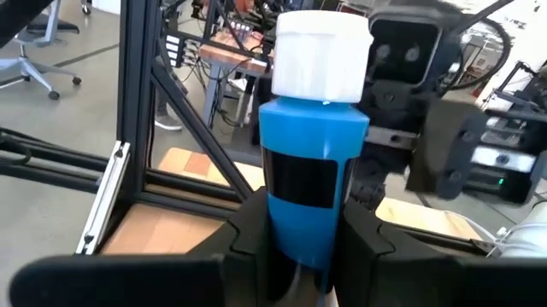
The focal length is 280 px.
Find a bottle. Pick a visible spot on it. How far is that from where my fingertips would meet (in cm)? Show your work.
Where the fingertips would meet: pixel (299, 198), depth ≈ 10.9 cm
Bottle: pixel (314, 127), depth ≈ 7.1 cm
Ahead = object depth − fingertip depth = 7.1 − 10.9 = -3.8 cm
Right of the fingertips ≈ 0.0 cm
Down from the fingertips ≈ -2.5 cm
Distance = √(ahead² + right² + down²) = √((-3.8)² + 0.0² + (-2.5)²) = 4.5 cm
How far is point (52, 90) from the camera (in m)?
2.263
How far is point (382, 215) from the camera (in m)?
0.603
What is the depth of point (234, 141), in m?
2.055
